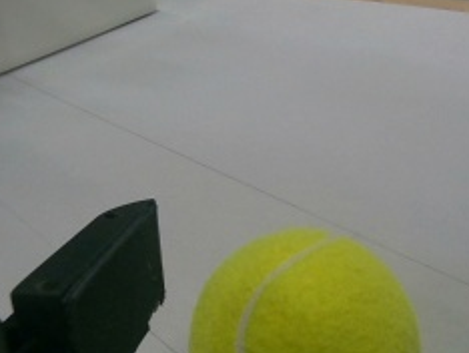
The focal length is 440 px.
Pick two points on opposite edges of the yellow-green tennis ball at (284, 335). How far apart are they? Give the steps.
Physical span ≈ 6.3 cm
Opposite edges: (191, 335), (417, 335)
Span in the image = 417 - 191 = 226 px
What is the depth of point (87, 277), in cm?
7.2
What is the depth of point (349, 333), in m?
0.109
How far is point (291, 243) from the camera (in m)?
0.127
